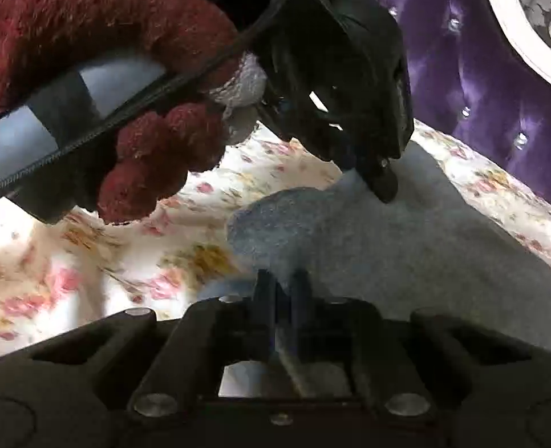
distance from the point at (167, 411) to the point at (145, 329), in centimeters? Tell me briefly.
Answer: About 3 cm apart.
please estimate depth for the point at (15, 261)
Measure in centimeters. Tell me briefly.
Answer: Its depth is about 24 cm.
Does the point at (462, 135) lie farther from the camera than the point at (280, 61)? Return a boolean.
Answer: True
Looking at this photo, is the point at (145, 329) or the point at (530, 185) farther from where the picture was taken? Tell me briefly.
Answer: the point at (530, 185)
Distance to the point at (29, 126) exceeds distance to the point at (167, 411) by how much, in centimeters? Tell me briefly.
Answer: Roughly 5 cm farther from the camera.
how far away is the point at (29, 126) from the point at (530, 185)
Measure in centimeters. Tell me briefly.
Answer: It's about 54 cm.
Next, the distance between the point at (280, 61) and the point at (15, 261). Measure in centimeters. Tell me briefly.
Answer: I get 21 cm.
